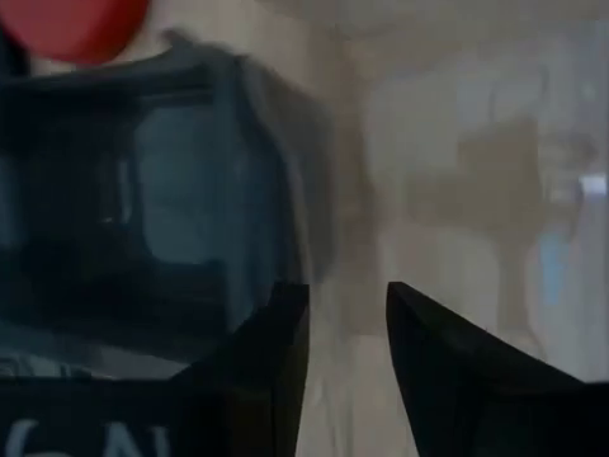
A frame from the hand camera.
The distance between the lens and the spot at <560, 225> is 21.1 cm.
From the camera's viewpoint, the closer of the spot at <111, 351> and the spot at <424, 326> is the spot at <424, 326>.
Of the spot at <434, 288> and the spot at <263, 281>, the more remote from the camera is the spot at <434, 288>.
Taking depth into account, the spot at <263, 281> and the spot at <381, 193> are 9.1 cm apart.
